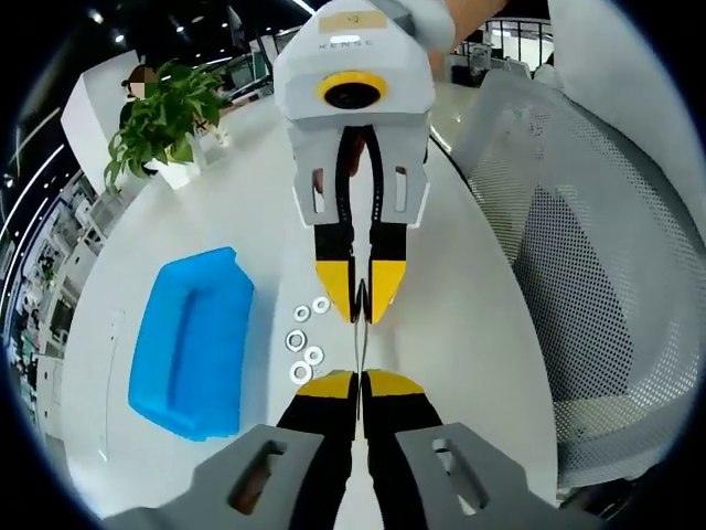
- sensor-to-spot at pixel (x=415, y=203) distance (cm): 12.8
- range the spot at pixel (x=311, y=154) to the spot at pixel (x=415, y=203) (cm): 6.8
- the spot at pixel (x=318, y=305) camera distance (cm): 20.0
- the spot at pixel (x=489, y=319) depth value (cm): 16.2
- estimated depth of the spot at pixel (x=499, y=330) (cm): 15.5
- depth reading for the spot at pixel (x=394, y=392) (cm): 8.3
